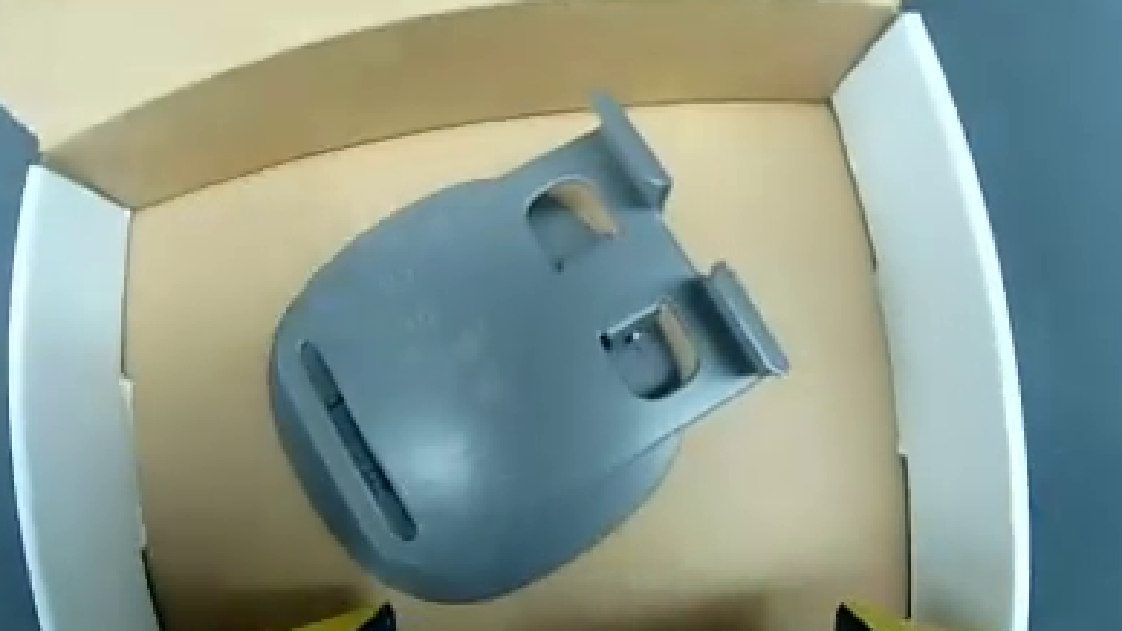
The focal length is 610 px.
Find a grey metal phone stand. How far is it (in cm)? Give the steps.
Position in the image: (493, 371)
Endpoints: (405, 209), (613, 526)
Size in the image = sqrt((613 - 405)**2 + (526 - 209)**2) = 379 px
True size ~ 8.0 cm
Distance = focal length * true size / size in the image = 610 * 8.0 / 379 = 12.9 cm
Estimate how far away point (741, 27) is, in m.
0.108
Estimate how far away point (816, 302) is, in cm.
13.5
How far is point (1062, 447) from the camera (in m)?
0.139
